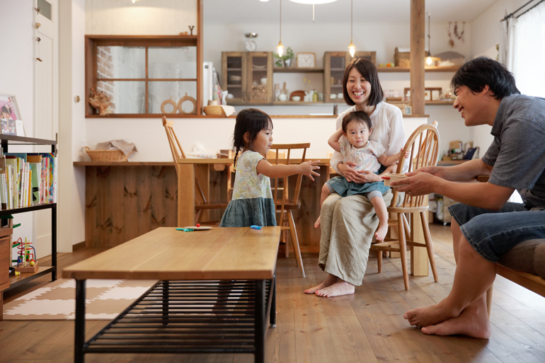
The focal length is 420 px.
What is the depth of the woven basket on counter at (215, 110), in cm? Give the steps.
Opposite edges: (203, 110), (224, 111)
Real span ≈ 19.4 cm
Span in the image = √((224 - 203)² + (111 - 110)²) = 21 px
Depth = focal length · real span / span in the image = 420 · 19.4 / 21 = 388.0 cm
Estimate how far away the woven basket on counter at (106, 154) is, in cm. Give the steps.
Opposite edges: (86, 152), (128, 156)
Real span ≈ 35.3 cm
Span in the image = √((128 - 86)² + (156 - 152)²) = 42 px
Depth = focal length · real span / span in the image = 420 · 35.3 / 42 = 353.0 cm
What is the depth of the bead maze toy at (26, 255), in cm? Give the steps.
Opposite edges: (26, 237), (26, 272)
Real span ≈ 20.0 cm
Span in the image = 272 - 237 = 35 px
Depth = focal length · real span / span in the image = 420 · 20.0 / 35 = 240.0 cm
